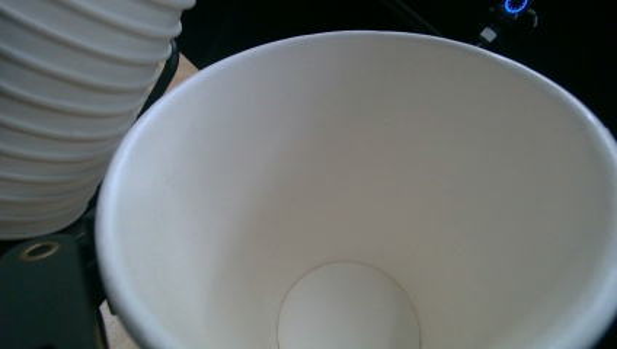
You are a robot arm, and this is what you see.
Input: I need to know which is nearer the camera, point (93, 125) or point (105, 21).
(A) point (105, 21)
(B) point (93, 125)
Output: (A)
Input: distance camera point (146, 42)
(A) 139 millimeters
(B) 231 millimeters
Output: (A)
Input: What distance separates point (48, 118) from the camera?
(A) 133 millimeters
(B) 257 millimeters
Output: (A)
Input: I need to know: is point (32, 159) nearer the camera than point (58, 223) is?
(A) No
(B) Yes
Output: (B)
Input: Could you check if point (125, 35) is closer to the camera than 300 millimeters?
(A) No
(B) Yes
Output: (B)
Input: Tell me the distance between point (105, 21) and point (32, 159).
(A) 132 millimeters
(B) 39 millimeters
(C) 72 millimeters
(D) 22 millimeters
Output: (C)
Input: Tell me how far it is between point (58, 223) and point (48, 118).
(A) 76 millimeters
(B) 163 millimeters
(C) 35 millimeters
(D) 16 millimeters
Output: (A)
